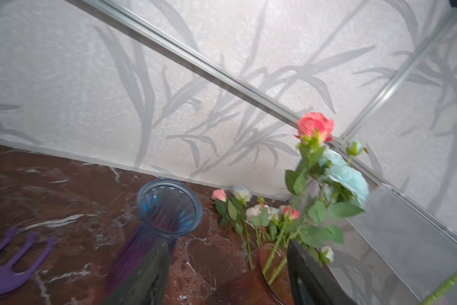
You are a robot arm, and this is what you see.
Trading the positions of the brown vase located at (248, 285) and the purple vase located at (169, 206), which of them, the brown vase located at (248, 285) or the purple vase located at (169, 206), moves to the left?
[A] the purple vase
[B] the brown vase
[B] the brown vase

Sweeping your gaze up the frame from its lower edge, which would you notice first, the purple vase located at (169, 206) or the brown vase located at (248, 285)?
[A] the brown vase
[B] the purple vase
[A] the brown vase

